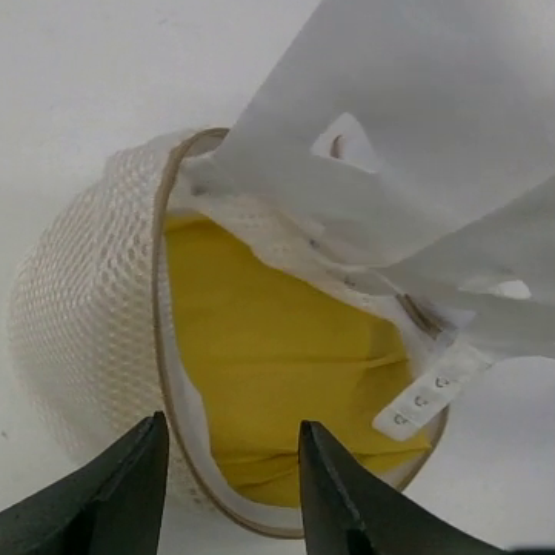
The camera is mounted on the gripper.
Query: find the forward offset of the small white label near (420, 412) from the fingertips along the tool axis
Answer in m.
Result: About 0.056 metres, forward only.
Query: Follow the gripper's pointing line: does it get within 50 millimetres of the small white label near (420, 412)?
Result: No
